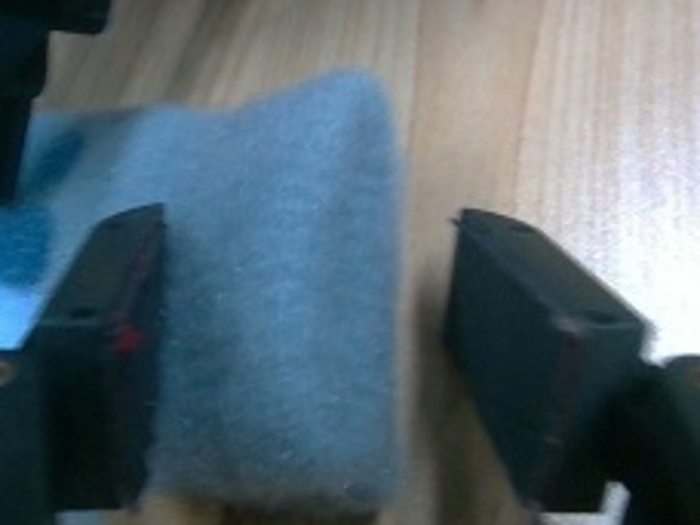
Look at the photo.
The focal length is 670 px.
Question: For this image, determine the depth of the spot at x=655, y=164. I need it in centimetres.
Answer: 12.3 centimetres

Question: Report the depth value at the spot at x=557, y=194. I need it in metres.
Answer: 0.122 metres

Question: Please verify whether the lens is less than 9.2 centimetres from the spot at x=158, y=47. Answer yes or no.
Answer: No

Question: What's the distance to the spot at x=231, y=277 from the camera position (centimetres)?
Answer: 8.2 centimetres

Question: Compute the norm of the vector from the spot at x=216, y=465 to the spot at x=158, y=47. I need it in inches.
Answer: 4.2 inches

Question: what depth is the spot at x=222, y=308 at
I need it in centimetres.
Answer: 8.1 centimetres

